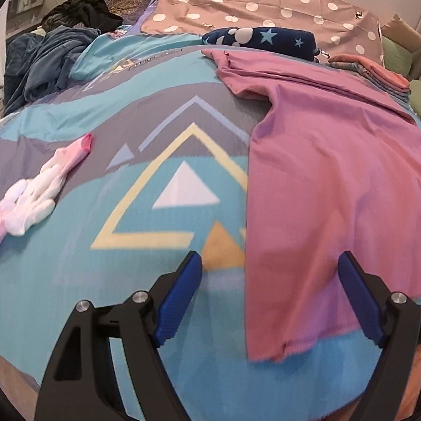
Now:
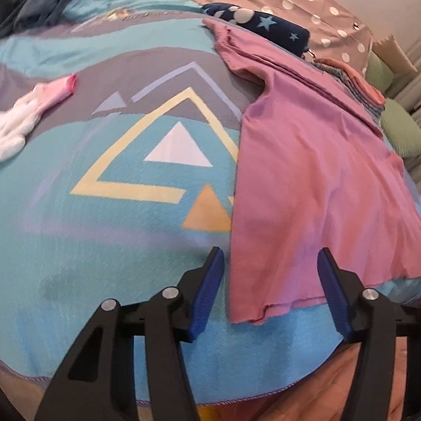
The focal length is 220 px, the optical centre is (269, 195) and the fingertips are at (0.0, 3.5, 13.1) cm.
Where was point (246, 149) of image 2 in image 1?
[255, 175]
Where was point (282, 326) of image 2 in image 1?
[310, 360]
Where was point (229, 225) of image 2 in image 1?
[242, 259]
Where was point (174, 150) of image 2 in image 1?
[181, 192]
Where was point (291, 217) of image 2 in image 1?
[313, 238]
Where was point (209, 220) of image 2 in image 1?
[220, 258]
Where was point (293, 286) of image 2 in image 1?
[319, 315]
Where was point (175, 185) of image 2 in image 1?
[184, 228]
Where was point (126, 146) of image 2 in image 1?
[136, 196]
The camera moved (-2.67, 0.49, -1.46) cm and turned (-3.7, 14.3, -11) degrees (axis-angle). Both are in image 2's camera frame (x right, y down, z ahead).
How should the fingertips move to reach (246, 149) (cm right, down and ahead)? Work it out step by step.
In image 1: (255, 175)
Lens distortion: small
Corrected for the turn = (255, 175) rotated by (3.7, -14.3, 11) degrees = (204, 151)
Disparity in x = 204 - 246 = -42 px
Pixels from centre = 204 - 269 = -65 px
Depth = (focal length * move right - pixels from centre * move ahead) / disparity = (220 * (-2.67) - (-65) * (-1.46)) / (-42) = (-587.4 - 94.9) / (-42) = -682.3 / (-42) = 16.2 cm
Right of the camera = (x - centre x) * depth / focal length = (246 - 269) * 16.2 / 220 = -1.7 cm
Down from the camera = (y - centre y) * depth / focal length = (149 - 195) * 16.2 / 220 = -3.4 cm
From the fingertips = (right, down, depth) - fingertips = (-1.7, -3.4, 16.2) - (0.0, 3.5, 13.1) = (-1.7, -6.9, 3.1) cm
Is that point where the fingertips would close? no
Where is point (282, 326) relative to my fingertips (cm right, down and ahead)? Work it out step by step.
In image 1: (310, 360)
Lens distortion: noticeable, but triangulation still works here
Corrected for the turn = (310, 360) rotated by (3.7, -14.3, 11) degrees = (225, 339)
Disparity in x = 225 - 282 = -57 px
Pixels from centre = 225 - 269 = -44 px
Depth = (focal length * move right - pixels from centre * move ahead) / disparity = (220 * (-2.67) - (-44) * (-1.46)) / (-57) = (-587.4 - 64.24) / (-57) = -651.64 / (-57) = 11.4 cm
Right of the camera: about 0.8 cm
Down from the camera: about 7.8 cm
From the fingertips = (right, down, depth) - fingertips = (0.8, 7.8, 11.4) - (0.0, 3.5, 13.1) = (0.8, 4.3, -1.7) cm
Is that point where the fingertips would close? no
